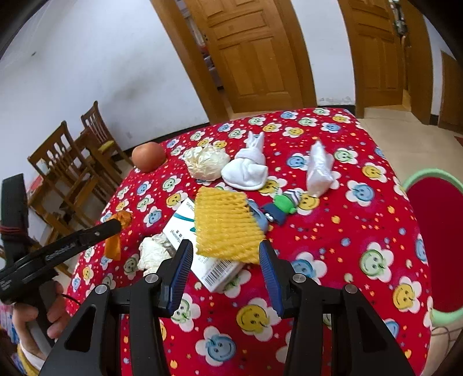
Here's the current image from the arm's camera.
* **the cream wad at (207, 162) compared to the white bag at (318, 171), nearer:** white bag
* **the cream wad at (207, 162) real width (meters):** 0.064
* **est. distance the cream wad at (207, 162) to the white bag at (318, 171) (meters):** 0.145
